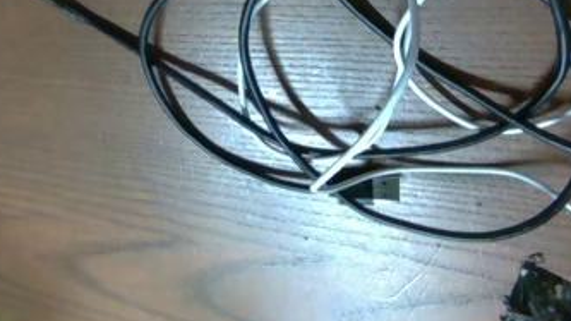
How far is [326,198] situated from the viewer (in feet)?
1.007

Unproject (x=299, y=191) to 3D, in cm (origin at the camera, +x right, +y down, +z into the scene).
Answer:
(0.6, 1.6, 30.8)

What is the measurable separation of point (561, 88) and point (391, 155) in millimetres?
78

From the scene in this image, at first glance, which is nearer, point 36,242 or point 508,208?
point 508,208

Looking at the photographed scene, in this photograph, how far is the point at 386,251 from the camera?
0.317 meters

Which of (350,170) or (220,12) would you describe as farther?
(350,170)

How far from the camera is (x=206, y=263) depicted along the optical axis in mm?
353

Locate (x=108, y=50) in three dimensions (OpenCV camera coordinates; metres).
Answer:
(-0.095, -0.059, 0.286)

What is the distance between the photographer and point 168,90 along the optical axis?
0.955 feet

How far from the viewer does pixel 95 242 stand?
0.368m

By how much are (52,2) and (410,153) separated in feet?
0.647

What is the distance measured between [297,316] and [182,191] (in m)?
0.109

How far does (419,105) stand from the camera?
0.268 metres

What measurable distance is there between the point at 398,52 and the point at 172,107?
0.397 feet

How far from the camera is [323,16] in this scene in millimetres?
254

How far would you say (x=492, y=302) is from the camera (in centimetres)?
32.0

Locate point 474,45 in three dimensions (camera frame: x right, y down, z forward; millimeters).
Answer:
(80, -50, 247)

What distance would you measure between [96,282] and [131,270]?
1.37 inches

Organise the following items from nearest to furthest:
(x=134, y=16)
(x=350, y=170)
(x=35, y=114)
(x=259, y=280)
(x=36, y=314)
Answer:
(x=134, y=16), (x=350, y=170), (x=35, y=114), (x=259, y=280), (x=36, y=314)

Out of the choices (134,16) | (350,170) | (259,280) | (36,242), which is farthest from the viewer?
(36,242)

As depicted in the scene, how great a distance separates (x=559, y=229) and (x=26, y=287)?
1.170ft

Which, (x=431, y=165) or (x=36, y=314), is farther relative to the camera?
(x=36, y=314)

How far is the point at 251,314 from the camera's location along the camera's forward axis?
1.211 feet
